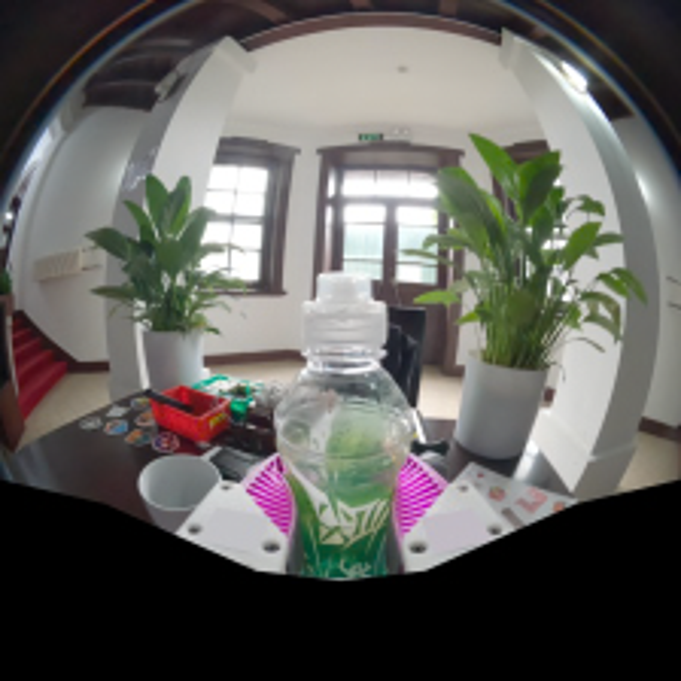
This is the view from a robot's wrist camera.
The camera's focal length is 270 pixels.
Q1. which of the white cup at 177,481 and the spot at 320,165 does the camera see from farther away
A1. spot at 320,165

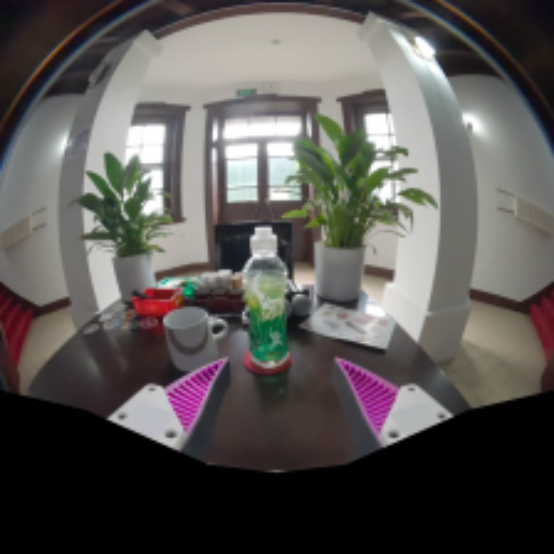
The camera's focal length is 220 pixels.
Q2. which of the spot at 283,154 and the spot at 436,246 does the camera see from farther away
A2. spot at 283,154

